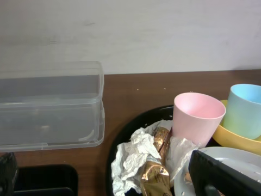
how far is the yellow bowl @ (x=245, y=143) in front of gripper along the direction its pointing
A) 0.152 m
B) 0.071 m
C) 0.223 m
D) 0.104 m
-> A) 0.152 m
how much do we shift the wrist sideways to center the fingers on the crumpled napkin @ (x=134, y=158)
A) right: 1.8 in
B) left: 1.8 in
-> A) right: 1.8 in
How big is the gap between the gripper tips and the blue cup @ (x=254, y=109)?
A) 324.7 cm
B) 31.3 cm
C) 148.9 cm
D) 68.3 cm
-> B) 31.3 cm
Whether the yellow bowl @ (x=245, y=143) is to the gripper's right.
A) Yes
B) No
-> A) Yes
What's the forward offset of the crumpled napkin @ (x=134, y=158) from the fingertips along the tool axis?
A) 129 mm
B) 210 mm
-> A) 129 mm
